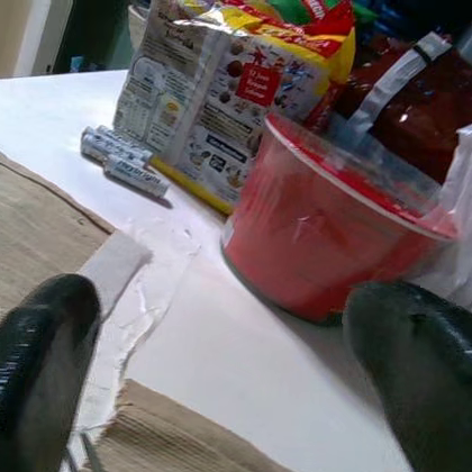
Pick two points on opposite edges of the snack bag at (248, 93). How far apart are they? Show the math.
Physical size ≈ 15.1 cm
Endpoints: (135, 55), (322, 119)
Size in the image = sqrt((322 - 135)^2 + (119 - 55)^2) = 198 px
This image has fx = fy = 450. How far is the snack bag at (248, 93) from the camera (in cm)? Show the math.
Distance = focal length * physical size / size in the image = 450 * 15.1 / 198 = 34.3 cm
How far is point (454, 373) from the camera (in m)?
0.066
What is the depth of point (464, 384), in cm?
6.4
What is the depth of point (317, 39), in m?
0.310
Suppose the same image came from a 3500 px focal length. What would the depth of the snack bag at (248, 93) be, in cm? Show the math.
Distance = focal length * physical size / size in the image = 3500 * 15.1 / 198 = 266.9 cm
